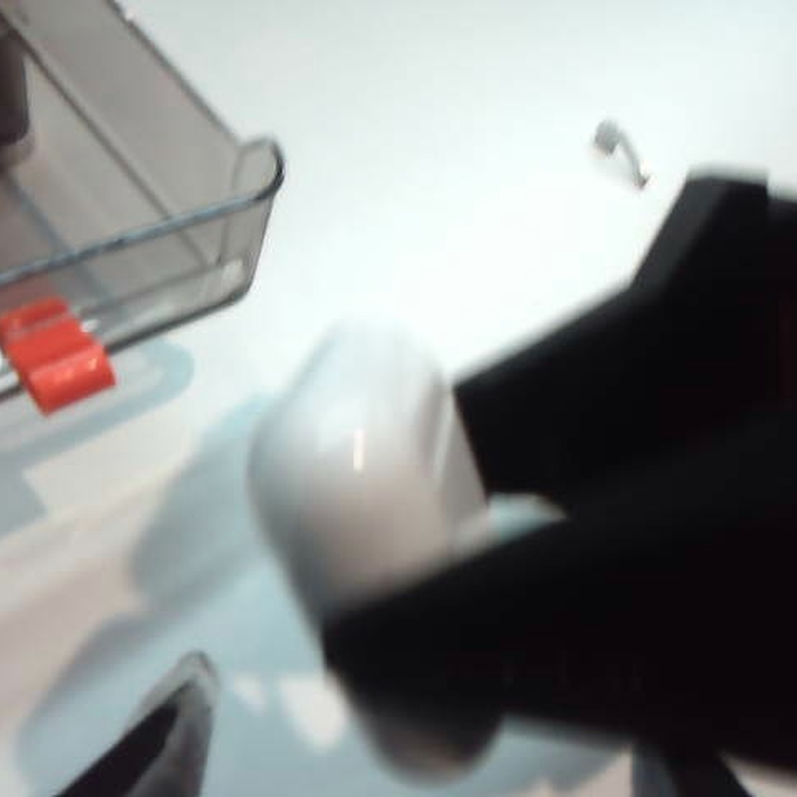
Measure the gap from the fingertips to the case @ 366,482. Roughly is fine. Approximately 3cm.
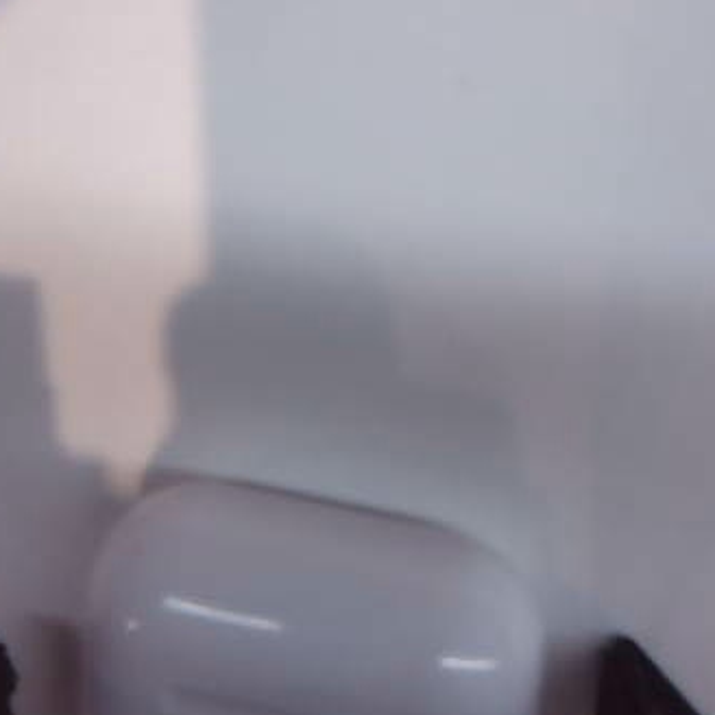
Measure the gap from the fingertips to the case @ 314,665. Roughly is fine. Approximately 1cm.
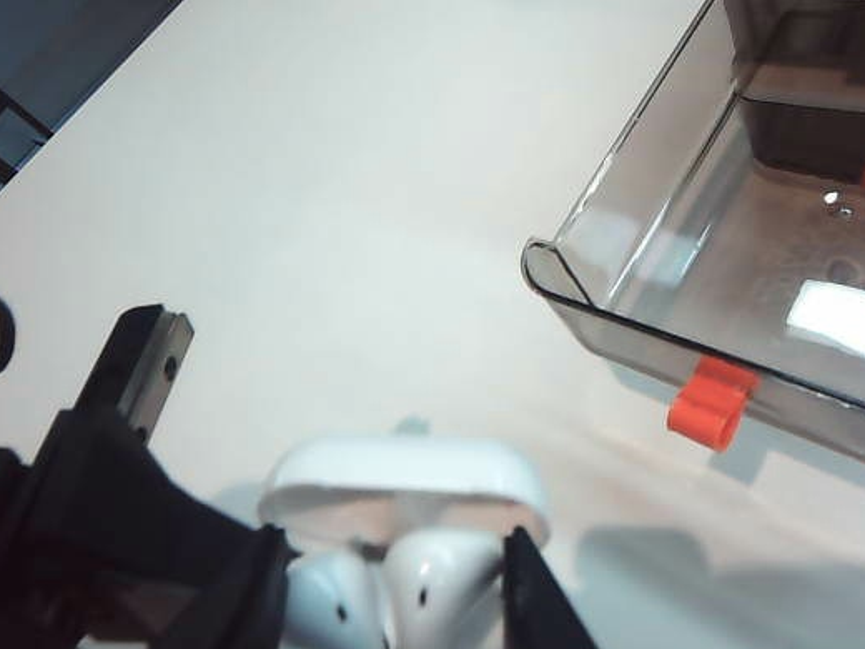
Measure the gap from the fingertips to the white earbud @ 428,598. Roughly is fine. Approximately 1cm.
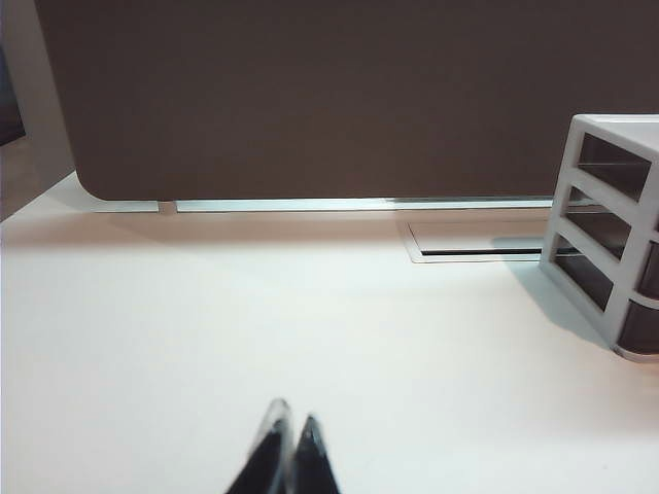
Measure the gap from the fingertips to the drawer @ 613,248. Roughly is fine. Approximately 37cm.
